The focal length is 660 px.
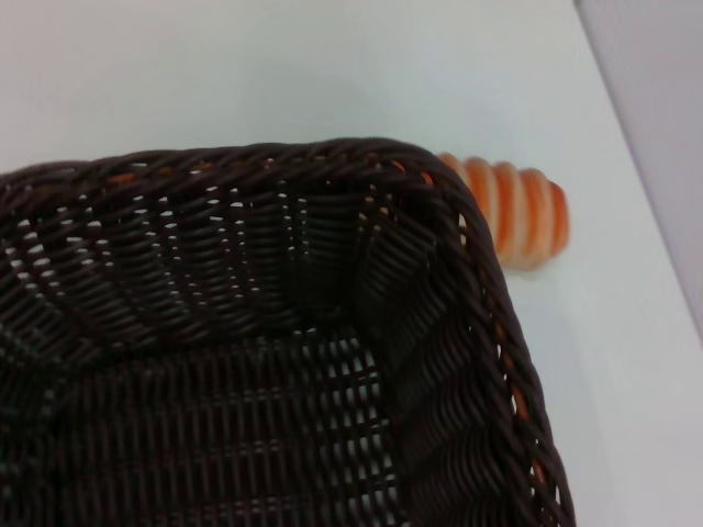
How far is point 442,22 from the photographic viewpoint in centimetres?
47.5

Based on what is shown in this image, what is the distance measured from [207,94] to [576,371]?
0.852 feet

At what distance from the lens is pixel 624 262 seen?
1.409ft

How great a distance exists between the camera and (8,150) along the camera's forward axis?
12.62 inches

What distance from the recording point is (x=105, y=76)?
14.10 inches

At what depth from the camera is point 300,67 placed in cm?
41.0

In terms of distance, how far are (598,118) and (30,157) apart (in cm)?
37.4

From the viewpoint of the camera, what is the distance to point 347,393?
1.118 feet

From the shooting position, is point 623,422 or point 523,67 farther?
point 523,67

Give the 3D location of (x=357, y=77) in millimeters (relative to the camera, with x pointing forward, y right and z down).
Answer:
(422, -1, -119)

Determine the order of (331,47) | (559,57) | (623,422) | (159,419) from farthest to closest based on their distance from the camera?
(559,57)
(331,47)
(623,422)
(159,419)

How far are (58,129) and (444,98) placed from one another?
0.774ft

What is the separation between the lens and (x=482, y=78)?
46.3 centimetres

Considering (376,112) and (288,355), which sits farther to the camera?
(376,112)

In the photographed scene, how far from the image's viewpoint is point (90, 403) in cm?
31.7

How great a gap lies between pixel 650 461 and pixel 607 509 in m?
0.043

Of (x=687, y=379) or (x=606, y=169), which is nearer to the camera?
(x=687, y=379)

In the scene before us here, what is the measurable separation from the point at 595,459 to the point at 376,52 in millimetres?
281

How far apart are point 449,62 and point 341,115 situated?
10.4 centimetres

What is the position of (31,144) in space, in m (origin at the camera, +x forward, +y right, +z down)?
(0.326, -0.159, -0.059)

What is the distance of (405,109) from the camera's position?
1.394 feet

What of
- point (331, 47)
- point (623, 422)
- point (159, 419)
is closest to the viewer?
point (159, 419)

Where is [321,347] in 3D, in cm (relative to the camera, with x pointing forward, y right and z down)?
(34.9, -2.0, 4.3)
